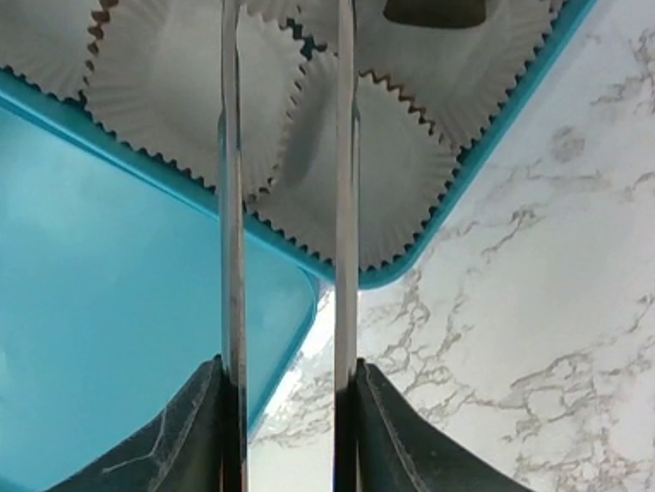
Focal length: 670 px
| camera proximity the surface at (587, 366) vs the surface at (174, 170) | surface at (174, 170) |
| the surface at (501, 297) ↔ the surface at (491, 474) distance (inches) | 7.7 |
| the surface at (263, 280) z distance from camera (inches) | 10.8 |
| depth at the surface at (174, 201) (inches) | 10.5 |
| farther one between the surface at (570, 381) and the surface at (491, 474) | surface at (570, 381) |
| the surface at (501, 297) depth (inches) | 10.8 |
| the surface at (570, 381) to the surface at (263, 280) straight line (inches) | 5.4 |
